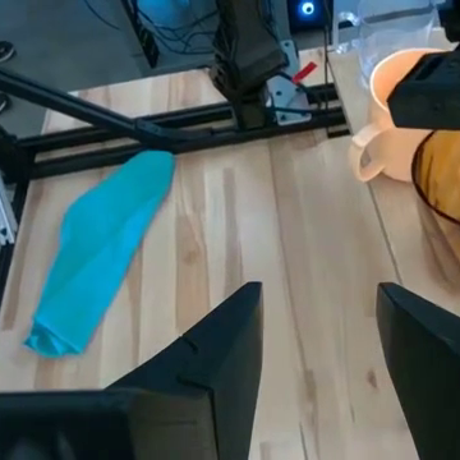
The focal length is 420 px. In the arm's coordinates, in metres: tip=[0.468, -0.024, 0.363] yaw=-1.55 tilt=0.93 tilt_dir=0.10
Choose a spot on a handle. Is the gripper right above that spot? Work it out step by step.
Handle: pixel (367, 171)
Where the gripper would land: (343, 442)
Offset right in the picture: about 0.035 m
Offset up in the picture: about 0.197 m
Picture right, in the arm's axes = (cos(yaw), sin(yaw)) = (cos(-1.55), sin(-1.55)) = (0.021, -1.000)
Picture up, in the arm's axes = (-sin(yaw), cos(yaw)) = (1.000, 0.021)
Move = offset right * picture right + offset up * picture up = 0.035 * (0.021, -1.000) + 0.197 * (1.000, 0.021) = (0.198, -0.031) m
New position = tip + move = (0.468, -0.024) + (0.198, -0.031) = (0.666, -0.055) m
Distance to move = sqrt(0.198^2 + (-0.031)^2) = 0.200 m
Lined up (within 0.02 m)? 0.200 >= 0.02, so no
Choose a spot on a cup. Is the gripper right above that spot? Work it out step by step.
Cup: pixel (387, 142)
Where the gripper would land: (343, 442)
Offset right in the picture: about 0.052 m
Offset up in the picture: about 0.203 m
Picture right, in the arm's axes = (cos(yaw), sin(yaw)) = (cos(-1.55), sin(-1.55)) = (0.021, -1.000)
Picture up, in the arm's axes = (-sin(yaw), cos(yaw)) = (1.000, 0.021)
Move = offset right * picture right + offset up * picture up = 0.052 * (0.021, -1.000) + 0.203 * (1.000, 0.021) = (0.204, -0.048) m
New position = tip + move = (0.468, -0.024) + (0.204, -0.048) = (0.672, -0.072) m
Distance to move = sqrt(0.204^2 + (-0.048)^2) = 0.210 m
Lined up (within 0.02 m)? 0.210 >= 0.02, so no
